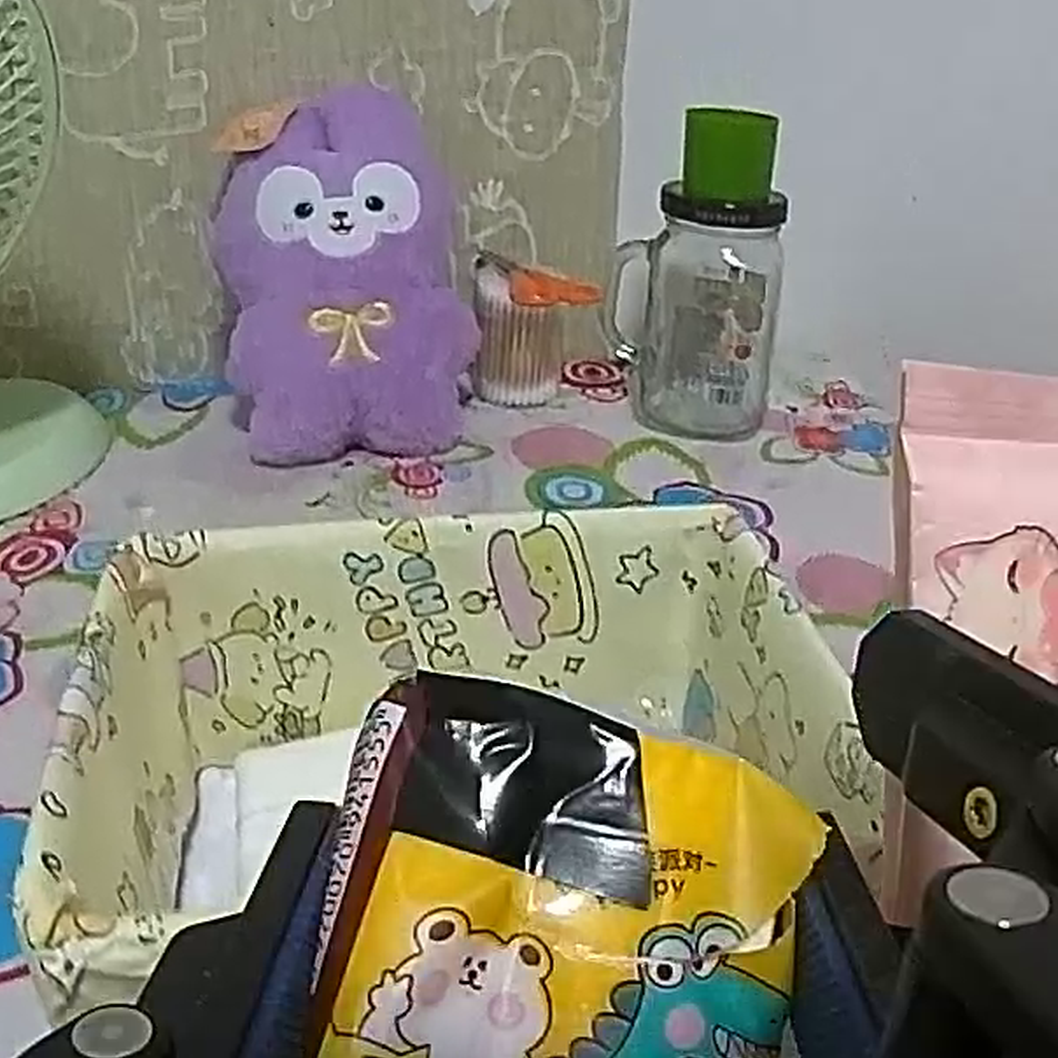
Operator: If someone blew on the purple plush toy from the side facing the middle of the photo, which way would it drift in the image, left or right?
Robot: Left
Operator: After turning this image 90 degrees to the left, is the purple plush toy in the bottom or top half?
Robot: Bottom
